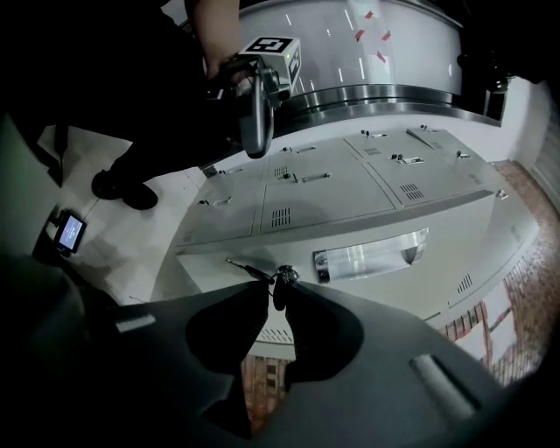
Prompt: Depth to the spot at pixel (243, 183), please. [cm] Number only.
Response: 66.8

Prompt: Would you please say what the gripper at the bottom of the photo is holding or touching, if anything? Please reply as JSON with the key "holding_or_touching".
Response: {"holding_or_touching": "what looks like a small metal key or lock fitting between the fingertips"}

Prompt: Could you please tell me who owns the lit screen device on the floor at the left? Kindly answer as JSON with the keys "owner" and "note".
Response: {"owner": null, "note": "I'm sorry, the photo can't show who owns it."}

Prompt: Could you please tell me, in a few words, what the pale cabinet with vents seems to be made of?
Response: Painted metal, it seems.

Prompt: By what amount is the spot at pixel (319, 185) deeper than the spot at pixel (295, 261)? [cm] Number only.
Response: 13.9

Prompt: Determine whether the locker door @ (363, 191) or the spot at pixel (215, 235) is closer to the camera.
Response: locker door @ (363, 191)

